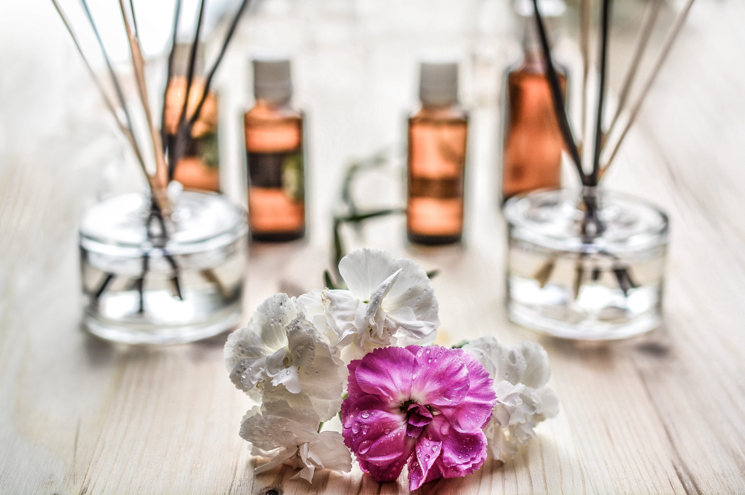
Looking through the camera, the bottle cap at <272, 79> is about 0.48 meters away.
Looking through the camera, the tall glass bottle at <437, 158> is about 0.49 meters away.
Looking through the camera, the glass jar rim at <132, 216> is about 0.44 meters away.
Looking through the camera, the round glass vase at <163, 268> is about 0.42 meters away.
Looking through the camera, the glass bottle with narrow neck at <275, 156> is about 0.50 meters away.
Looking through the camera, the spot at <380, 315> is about 0.34 meters away.
